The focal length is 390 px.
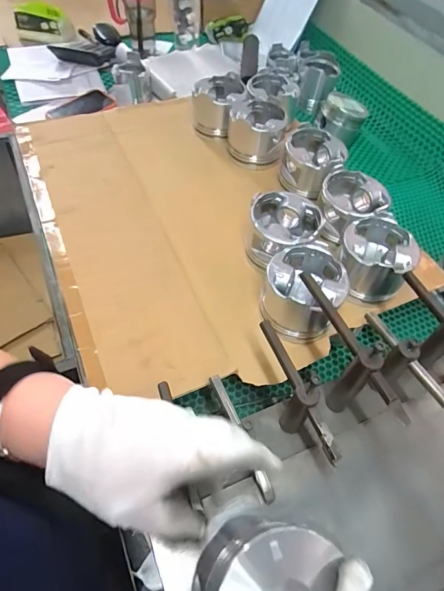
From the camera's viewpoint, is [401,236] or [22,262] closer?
[401,236]

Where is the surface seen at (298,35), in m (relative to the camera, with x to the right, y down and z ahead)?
(0.239, -0.816, 1.211)

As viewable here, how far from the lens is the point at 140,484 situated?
0.248 meters

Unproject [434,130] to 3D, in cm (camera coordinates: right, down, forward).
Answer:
(51.7, -40.2, 93.2)

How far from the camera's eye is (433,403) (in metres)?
0.449

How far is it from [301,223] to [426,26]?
0.881 m

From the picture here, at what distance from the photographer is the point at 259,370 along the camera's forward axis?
48.4 centimetres

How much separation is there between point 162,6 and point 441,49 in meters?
0.829

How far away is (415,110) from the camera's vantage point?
3.153 feet

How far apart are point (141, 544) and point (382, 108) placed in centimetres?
108.1

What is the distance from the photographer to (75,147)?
750 mm

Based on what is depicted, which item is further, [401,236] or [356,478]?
[401,236]

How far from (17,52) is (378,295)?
1.249 metres

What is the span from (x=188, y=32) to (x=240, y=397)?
1187 millimetres

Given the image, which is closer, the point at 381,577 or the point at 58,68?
the point at 381,577

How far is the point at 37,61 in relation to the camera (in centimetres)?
110.2

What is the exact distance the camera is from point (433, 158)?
3.027 feet

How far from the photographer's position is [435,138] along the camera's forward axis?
926mm

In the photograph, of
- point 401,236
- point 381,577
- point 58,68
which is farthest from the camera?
point 58,68

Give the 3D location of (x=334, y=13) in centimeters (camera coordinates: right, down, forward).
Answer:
(33.1, -83.1, 113.3)

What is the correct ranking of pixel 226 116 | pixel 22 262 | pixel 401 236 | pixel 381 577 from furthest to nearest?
pixel 22 262
pixel 226 116
pixel 401 236
pixel 381 577

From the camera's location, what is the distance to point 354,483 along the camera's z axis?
387 millimetres

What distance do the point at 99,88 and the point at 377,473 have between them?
105.9 centimetres
